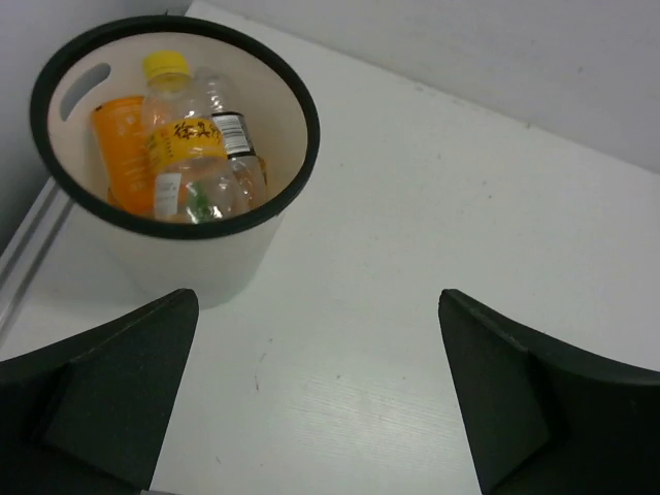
**Question:** What's the range from the camera to the bin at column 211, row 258?
**Answer:** about 306mm

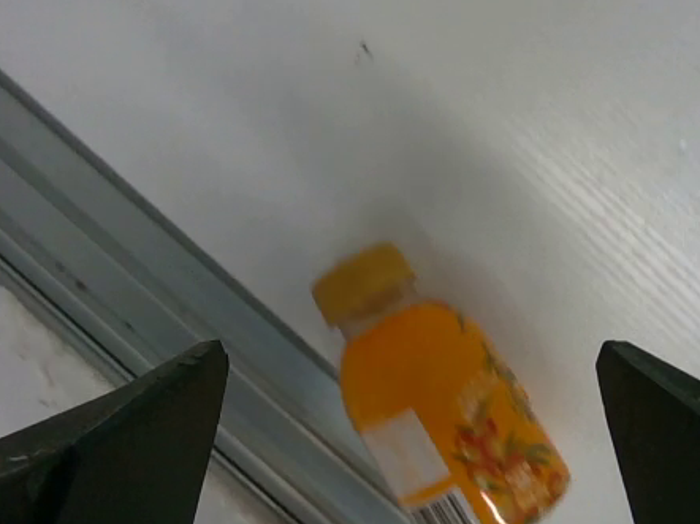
**Question:** What's the range from the camera to the bottle at column 464, row 455?
**Answer:** about 196mm

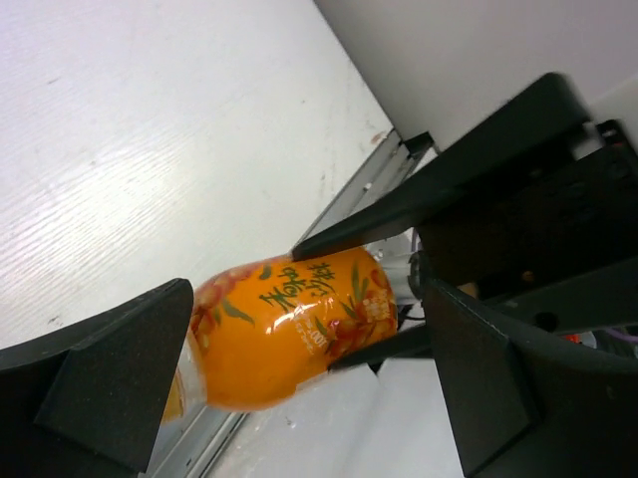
**Question:** What's the range from the camera to the shorter orange-topped bottle?
**Answer:** about 142mm

